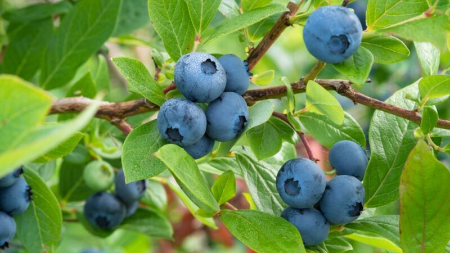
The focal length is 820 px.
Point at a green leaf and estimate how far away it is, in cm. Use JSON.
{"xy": [389, 150], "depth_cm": 23.7}
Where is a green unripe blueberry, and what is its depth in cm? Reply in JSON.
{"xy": [98, 175], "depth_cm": 29.1}
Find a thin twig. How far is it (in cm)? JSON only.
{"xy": [300, 134], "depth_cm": 22.8}
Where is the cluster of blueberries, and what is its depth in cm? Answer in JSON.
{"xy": [208, 90], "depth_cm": 20.8}
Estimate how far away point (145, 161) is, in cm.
21.6
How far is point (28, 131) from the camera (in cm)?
15.5
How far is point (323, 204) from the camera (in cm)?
22.6
